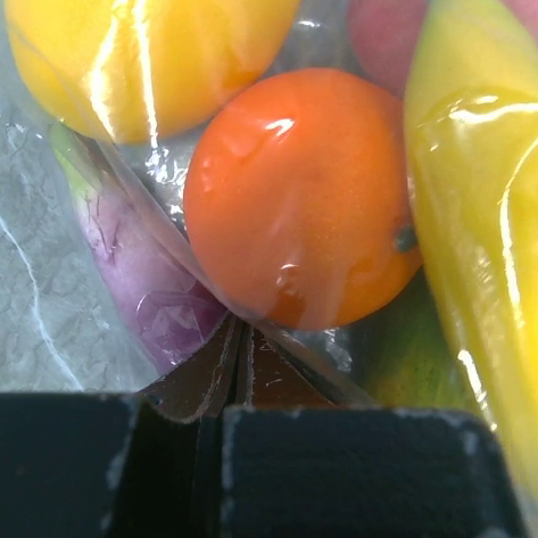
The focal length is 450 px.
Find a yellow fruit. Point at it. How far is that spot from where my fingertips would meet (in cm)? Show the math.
Where the fingertips would meet: pixel (245, 321), depth ≈ 14.9 cm
Yellow fruit: pixel (130, 66), depth ≈ 11.1 cm
Forward = object depth - fingertip depth = 11.1 - 14.9 = -3.8 cm
Right of the fingertips ≈ -2.8 cm
Down from the fingertips ≈ -6.8 cm
Total distance = sqrt(forward^2 + right^2 + down^2) = sqrt((-3.8)^2 + (-2.8)^2 + (-6.8)^2) = 8.3 cm
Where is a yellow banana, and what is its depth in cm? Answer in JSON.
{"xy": [523, 276], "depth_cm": 9.0}
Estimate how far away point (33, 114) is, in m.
0.166
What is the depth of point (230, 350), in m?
0.106
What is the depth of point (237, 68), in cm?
11.6
